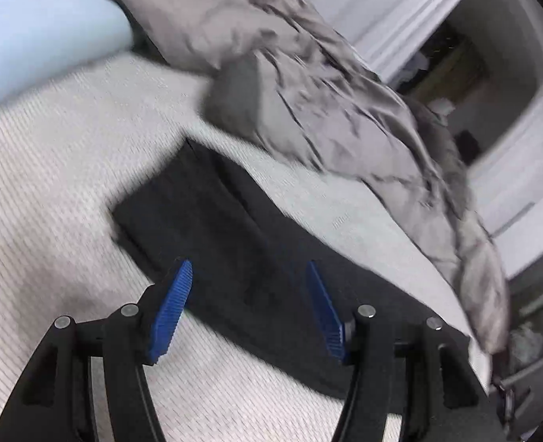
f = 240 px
true distance the rumpled grey duvet at (335, 101) to the black pants at (240, 236): 52.5 centimeters
the point at (187, 323) or the rumpled grey duvet at (335, 101) in front: The point at (187, 323)
the black pants at (240, 236) range from camera: 30.2 centimeters
the point at (206, 31) vs the point at (274, 374) closest: The point at (274, 374)
